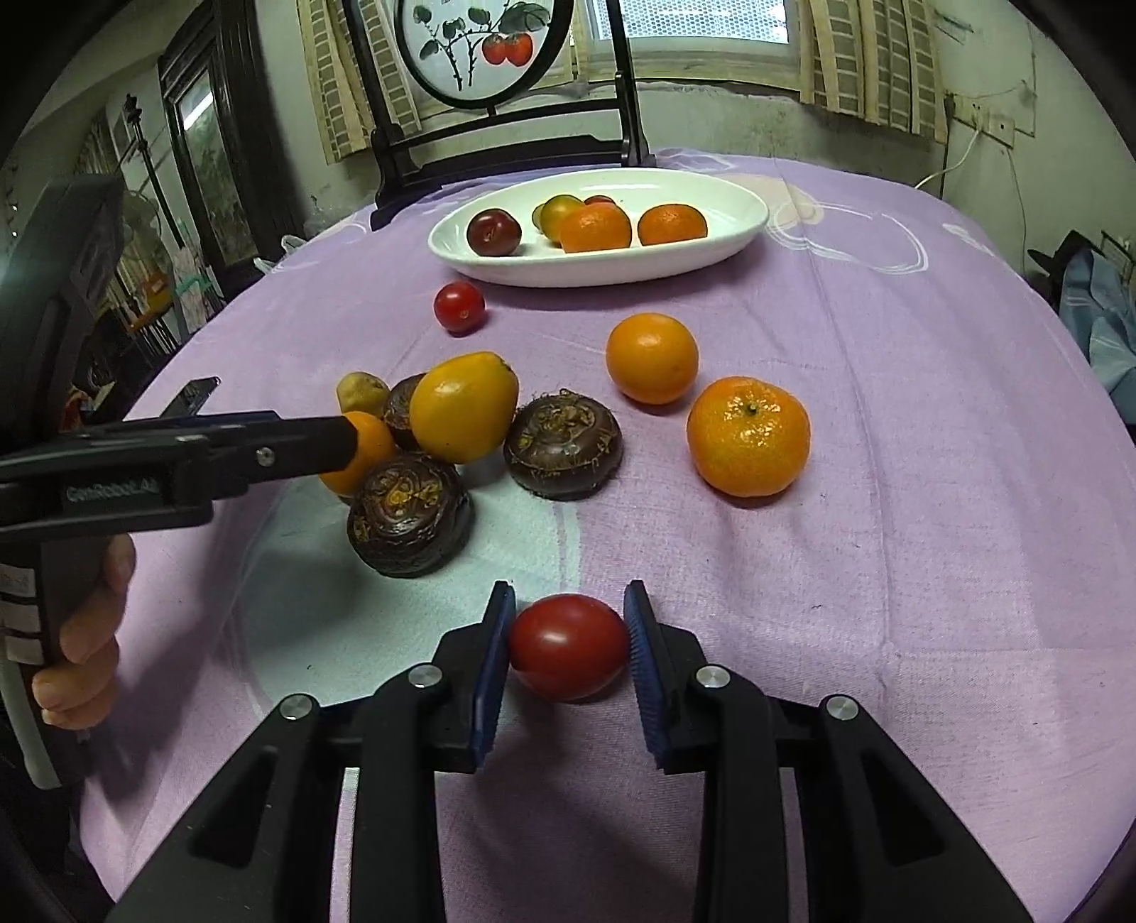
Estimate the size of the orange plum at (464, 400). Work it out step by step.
Real span ≈ 4.0 cm
Endpoints: (440, 459), (485, 351)
Span in the image = sqrt((485 - 440)^2 + (459 - 351)^2) = 117 px
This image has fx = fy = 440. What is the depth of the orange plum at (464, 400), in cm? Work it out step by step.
Depth = focal length * real span / span in the image = 440 * 4.0 / 117 = 15.0 cm
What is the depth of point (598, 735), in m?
0.104
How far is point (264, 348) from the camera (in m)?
0.292
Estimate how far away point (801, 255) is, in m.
0.246
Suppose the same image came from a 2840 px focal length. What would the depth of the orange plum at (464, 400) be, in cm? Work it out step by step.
Depth = focal length * real span / span in the image = 2840 * 4.0 / 117 = 97.1 cm
